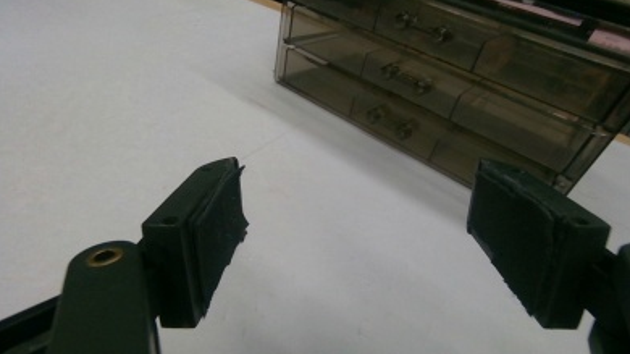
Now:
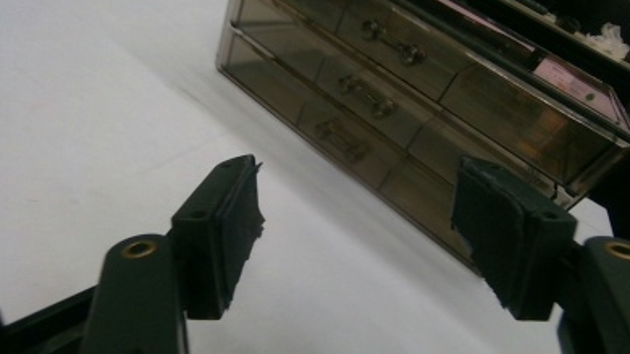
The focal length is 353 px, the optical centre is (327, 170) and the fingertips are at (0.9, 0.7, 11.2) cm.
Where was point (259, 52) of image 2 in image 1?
[311, 60]
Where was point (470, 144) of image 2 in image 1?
[511, 105]
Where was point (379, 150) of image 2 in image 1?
[426, 125]
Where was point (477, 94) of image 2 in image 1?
[506, 58]
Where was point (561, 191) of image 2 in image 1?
[599, 129]
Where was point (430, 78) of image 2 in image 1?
[461, 51]
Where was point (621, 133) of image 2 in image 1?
out of view
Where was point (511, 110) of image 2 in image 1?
[541, 66]
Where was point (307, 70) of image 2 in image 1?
[354, 67]
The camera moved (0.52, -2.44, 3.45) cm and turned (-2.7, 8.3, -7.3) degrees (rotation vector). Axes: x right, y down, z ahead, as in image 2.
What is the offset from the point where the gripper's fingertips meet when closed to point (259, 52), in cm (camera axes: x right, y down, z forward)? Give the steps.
Match in image 1: (311, 60)
Lens distortion: small
Corrected for the turn = (311, 60) rotated by (2.7, -8.3, 7.3) degrees = (274, 35)
Disparity in y = 35 − 52 = -17 px
Pixels from centre = 35 − 170 = -135 px
Depth = (focal length × move down − pixels from centre × move ahead) / disparity = (353 × (-2.44) − (-135) × 3.45) / (-17) = (-861.32 − (-465.75)) / (-17) = -395.57 / (-17) = 23.3 cm
Right of the camera = (x − centre x) × depth / focal length = (259 − 327) × 23.3 / 353 = -4.5 cm
Down from the camera = (y − centre y) × depth / focal length = (52 − 170) × 23.3 / 353 = -7.8 cm
Offset = (right, down, depth) − fingertips = (-4.5, -7.8, 23.3) − (0.9, 0.7, 11.2) = (-5.4, -8.5, 12.1) cm
Between the fingers? no
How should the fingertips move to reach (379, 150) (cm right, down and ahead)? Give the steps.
Match in image 1: (426, 125)
Lens distortion: small
Corrected for the turn = (426, 125) rotated by (2.7, -8.3, 7.3) degrees = (379, 119)
Disparity in y = 119 − 150 = -31 px
Pixels from centre = 119 − 170 = -51 px
Depth = (focal length × move down − pixels from centre × move ahead) / disparity = (353 × (-2.44) − (-51) × 3.45) / (-31) = (-861.32 − (-175.95)) / (-31) = -685.37 / (-31) = 22.1 cm
Right of the camera = (x − centre x) × depth / focal length = (379 − 327) × 22.1 / 353 = 3.3 cm
Down from the camera = (y − centre y) × depth / focal length = (150 − 170) × 22.1 / 353 = -1.3 cm
Offset = (right, down, depth) − fingertips = (3.3, -1.3, 22.1) − (0.9, 0.7, 11.2) = (2.4, -2.0, 10.9) cm
Between the fingers? no
